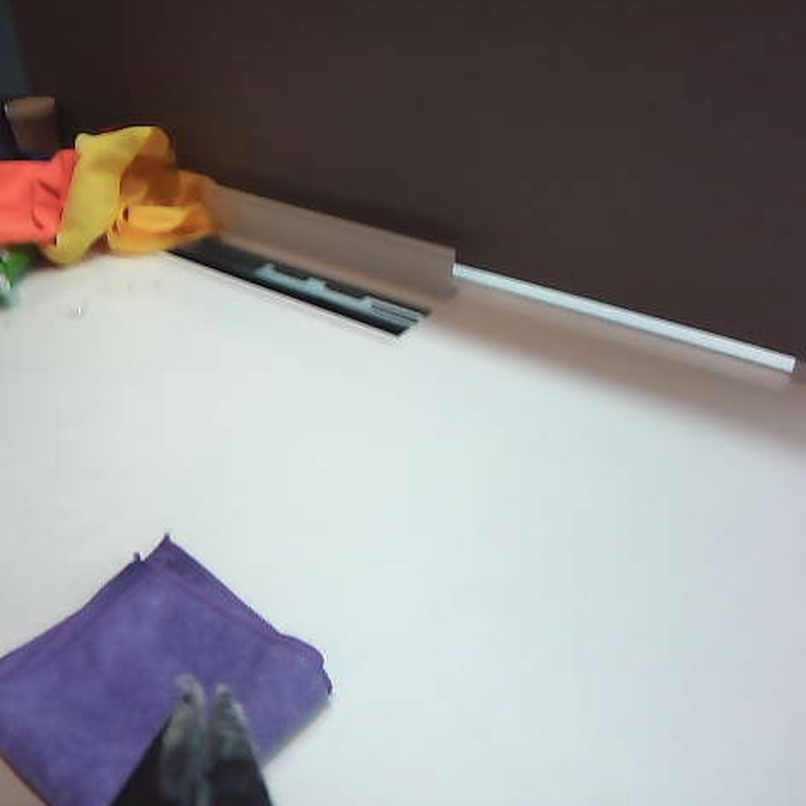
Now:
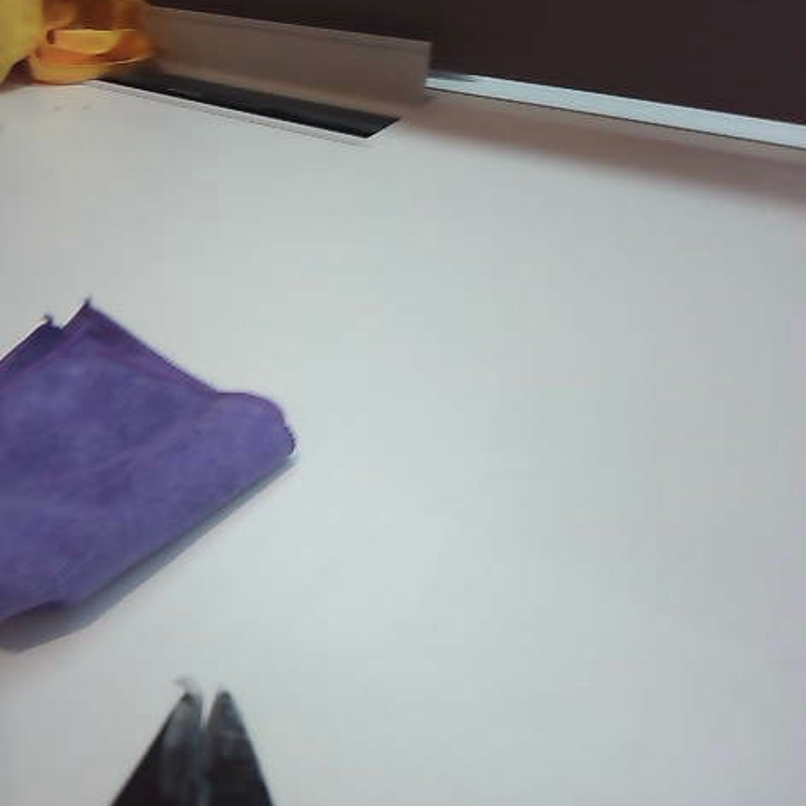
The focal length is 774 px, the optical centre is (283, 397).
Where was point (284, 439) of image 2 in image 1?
[323, 687]
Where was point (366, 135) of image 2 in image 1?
[398, 333]
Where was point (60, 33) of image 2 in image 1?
[134, 209]
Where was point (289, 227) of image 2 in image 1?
[330, 440]
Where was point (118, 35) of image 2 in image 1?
[184, 212]
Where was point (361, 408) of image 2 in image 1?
[385, 649]
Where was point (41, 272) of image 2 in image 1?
[123, 480]
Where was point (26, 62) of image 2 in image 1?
[104, 236]
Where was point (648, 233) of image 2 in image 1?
[636, 466]
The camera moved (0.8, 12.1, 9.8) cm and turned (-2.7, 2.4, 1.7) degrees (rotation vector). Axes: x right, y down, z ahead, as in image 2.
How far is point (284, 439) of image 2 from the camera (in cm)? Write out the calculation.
Same point in image 1: (323, 687)
Lens distortion: small
Corrected for the turn = (323, 687) rotated by (2.7, -2.4, -1.7) degrees = (298, 645)
Disparity in y = 645 − 439 = 206 px
Pixels from centre = 645 − 397 = 248 px
Depth = (focal length × move down − pixels from centre × move ahead) ÷ disparity = (774 × 12.1 − 248 × 9.8) ÷ 206 = (9365.4 − 2430.4) ÷ 206 = 6935 ÷ 206 = 33.7 cm
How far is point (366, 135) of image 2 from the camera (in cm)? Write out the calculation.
Same point in image 1: (398, 333)
Lens distortion: small
Corrected for the turn = (398, 333) rotated by (2.7, -2.4, -1.7) degrees = (363, 294)
Disparity in y = 294 − 135 = 159 px
Pixels from centre = 294 − 397 = -103 px
Depth = (focal length × move down − pixels from centre × move ahead) ÷ disparity = (774 × 12.1 − (-103) × 9.8) ÷ 159 = (9365.4 − (-1009.4)) ÷ 159 = 10374.8 ÷ 159 = 65.3 cm
